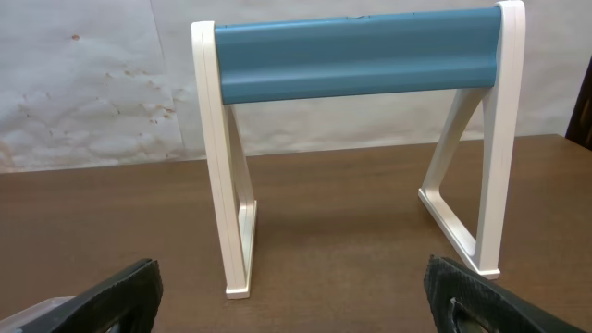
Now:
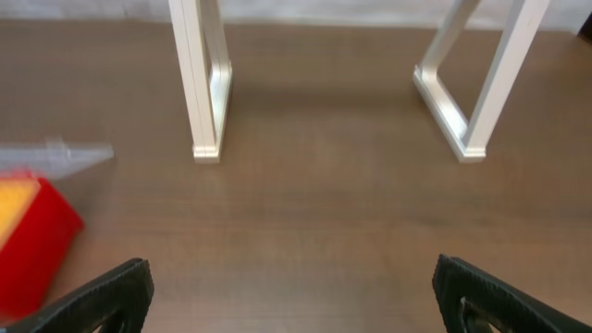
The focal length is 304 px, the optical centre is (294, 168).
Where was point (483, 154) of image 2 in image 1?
[497, 271]
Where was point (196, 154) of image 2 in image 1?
[229, 292]
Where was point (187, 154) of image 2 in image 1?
[220, 294]
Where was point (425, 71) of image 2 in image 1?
[428, 189]
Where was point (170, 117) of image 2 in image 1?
[204, 253]
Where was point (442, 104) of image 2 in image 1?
[449, 223]
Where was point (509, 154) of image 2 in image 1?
[523, 267]
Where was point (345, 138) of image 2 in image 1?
[363, 262]
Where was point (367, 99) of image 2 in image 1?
[379, 220]
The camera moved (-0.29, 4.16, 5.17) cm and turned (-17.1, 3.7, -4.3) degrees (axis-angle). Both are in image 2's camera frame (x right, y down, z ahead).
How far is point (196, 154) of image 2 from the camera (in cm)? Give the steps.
Same point in image 1: (229, 292)
Lens distortion: small
With the camera's turn undone = (229, 292) rotated by (17.1, -3.7, 4.3) degrees = (208, 191)
Disparity in y = 191 − 154 = 37 px
Pixels from centre = 191 − 168 = 23 px
Depth = (focal length × move down − pixels from centre × move ahead) / disparity = (304 × 4.16 − 23 × 5.17) / 37 = (1264.64 − 118.91) / 37 = 1145.73 / 37 = 31.0 cm
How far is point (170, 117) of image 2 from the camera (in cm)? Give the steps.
Same point in image 1: (204, 253)
Lens distortion: small
With the camera's turn undone = (204, 253) rotated by (17.1, -3.7, 4.3) degrees = (183, 153)
Disparity in y = 153 − 117 = 36 px
Pixels from centre = 153 − 168 = -15 px
Depth = (focal length × move down − pixels from centre × move ahead) / disparity = (304 × 4.16 − (-15) × 5.17) / 36 = (1264.64 − (-77.55)) / 36 = 1342.19 / 36 = 37.3 cm
